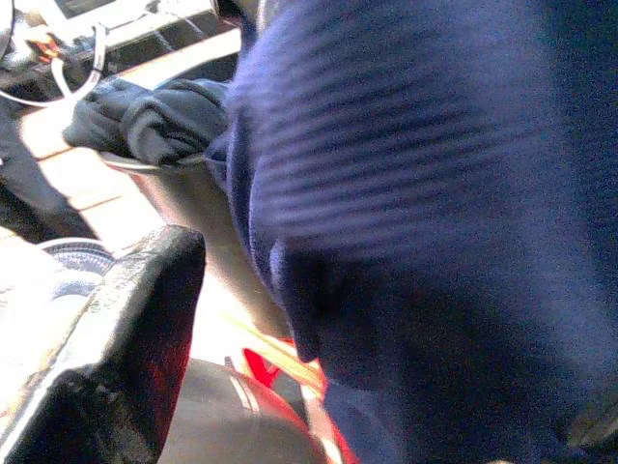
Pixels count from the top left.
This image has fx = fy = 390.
Report the depth value at the spot at pixel 143,272. Answer in m.
=> Roughly 0.069 metres.
Looking at this photo, what's the depth of the spot at pixel 107,159 in m?
=> Looks like 0.305 metres.
Kindly provide the distance between the spot at pixel 53,364 and the spot at pixel 205,91. Answer in m.
=> That's roughly 0.261 metres.
Range to the spot at pixel 216,104 in m?
=> Roughly 0.283 metres from the viewpoint.
Would you say the spot at pixel 205,91 sits under 0.14 metres away from the camera? Reply YES or NO.
=> NO
How far do you reckon the spot at pixel 143,272 is from the spot at pixel 107,159 in m?
=> I get 0.275 metres.
